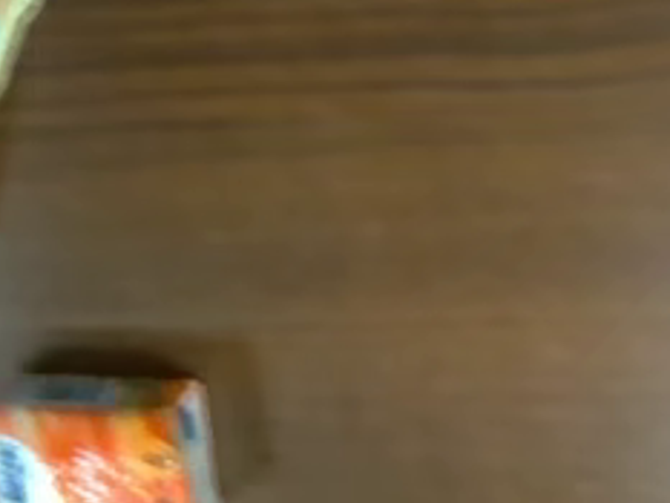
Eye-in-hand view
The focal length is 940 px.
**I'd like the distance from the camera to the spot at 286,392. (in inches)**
The spot at 286,392 sits about 12.4 in away.

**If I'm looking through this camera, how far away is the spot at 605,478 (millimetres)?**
Roughly 297 mm.

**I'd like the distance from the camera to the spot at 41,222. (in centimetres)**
31.7 cm or so.

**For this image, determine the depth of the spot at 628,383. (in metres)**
Its depth is about 0.284 m.

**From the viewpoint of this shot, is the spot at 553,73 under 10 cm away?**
No

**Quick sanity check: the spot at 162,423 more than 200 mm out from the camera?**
Yes

